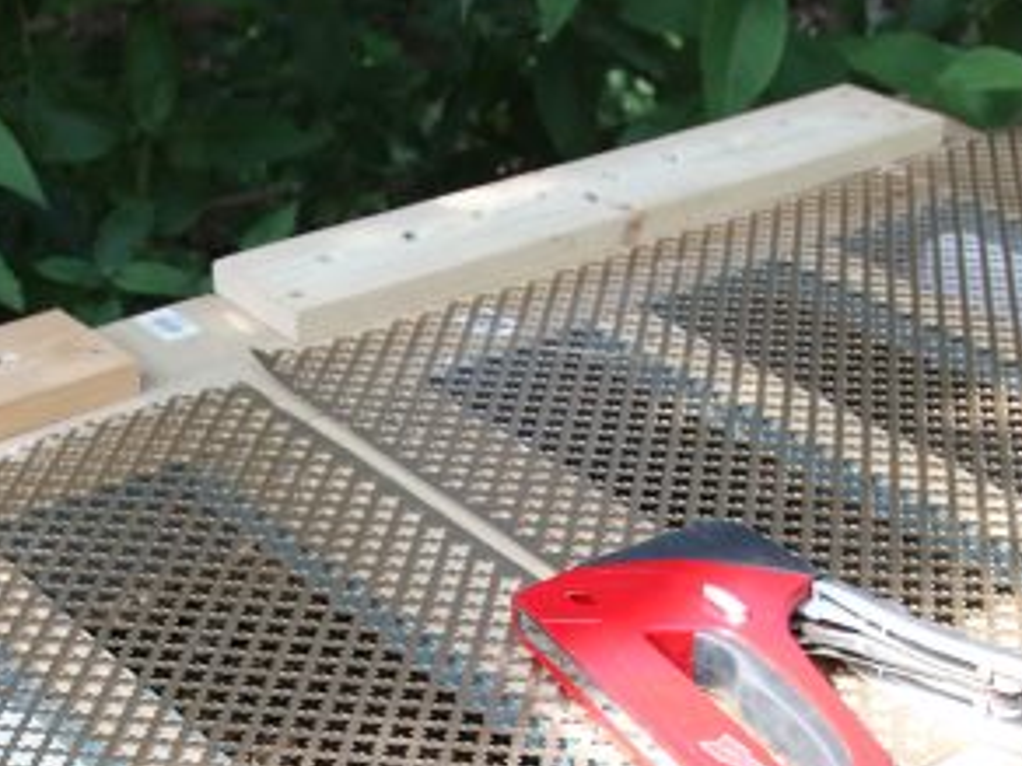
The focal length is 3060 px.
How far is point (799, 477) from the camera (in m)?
1.331
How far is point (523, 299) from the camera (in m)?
1.500
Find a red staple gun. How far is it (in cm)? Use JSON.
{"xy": [768, 697], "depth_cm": 117.5}
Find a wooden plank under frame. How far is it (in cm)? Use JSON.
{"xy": [565, 215], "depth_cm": 154.7}
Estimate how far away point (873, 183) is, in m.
1.617
